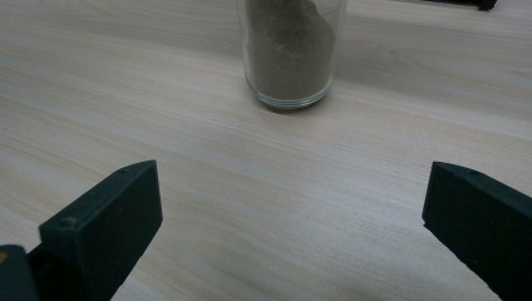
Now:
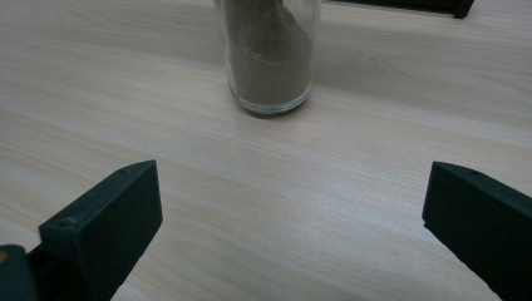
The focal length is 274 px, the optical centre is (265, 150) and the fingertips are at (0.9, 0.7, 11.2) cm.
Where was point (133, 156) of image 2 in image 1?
[146, 150]
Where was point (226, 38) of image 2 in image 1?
[246, 28]
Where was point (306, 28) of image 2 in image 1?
[329, 19]
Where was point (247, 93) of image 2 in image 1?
[266, 86]
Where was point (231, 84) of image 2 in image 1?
[249, 77]
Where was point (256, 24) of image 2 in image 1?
[278, 14]
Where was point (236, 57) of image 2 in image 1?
[256, 47]
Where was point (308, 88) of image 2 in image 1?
[328, 82]
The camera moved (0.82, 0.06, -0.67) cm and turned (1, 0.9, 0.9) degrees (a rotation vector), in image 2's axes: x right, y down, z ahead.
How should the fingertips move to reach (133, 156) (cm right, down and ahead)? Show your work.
In image 1: (146, 150)
Lens distortion: small
With the camera's turn undone = (146, 150) rotated by (-1, -0.9, -0.9) degrees = (141, 157)
Parallax in x = 141 − 133 = 8 px, too small to triangulate
Depth ≈ 16.2 cm
Right of the camera = (x − centre x) × depth / focal length = (133 − 265) × 16.2 / 274 = -7.8 cm
Down from the camera = (y − centre y) × depth / focal length = (156 − 150) × 16.2 / 274 = 0.4 cm
From the fingertips = (right, down, depth) − fingertips = (-7.8, 0.4, 16.2) − (0.9, 0.7, 11.2) = (-8.7, -0.3, 5.0) cm
Would the fingertips close on that exact spot? no
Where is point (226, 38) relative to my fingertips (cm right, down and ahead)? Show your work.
In image 1: (246, 28)
Lens distortion: small
With the camera's turn undone = (246, 28) rotated by (-1, -0.9, -0.9) degrees = (240, 34)
Parallax in x = 240 − 226 = 14 px
Pixels from centre = 240 − 265 = -25 px
Depth = (focal length × move right − pixels from centre × move ahead) / parallax = (274 × 0.82 − (-25) × (-0.67)) / 14 = (224.68 − 16.75) / 14 = 207.93 / 14 = 14.9 cm
Right of the camera = (x − centre x) × depth / focal length = (226 − 265) × 14.9 / 274 = -2.1 cm
Down from the camera = (y − centre y) × depth / focal length = (38 − 150) × 14.9 / 274 = -6.1 cm
From the fingertips = (right, down, depth) − fingertips = (-2.1, -6.1, 14.9) − (0.9, 0.7, 11.2) = (-3.0, -6.8, 3.7) cm
Would the fingertips close on that exact spot? no
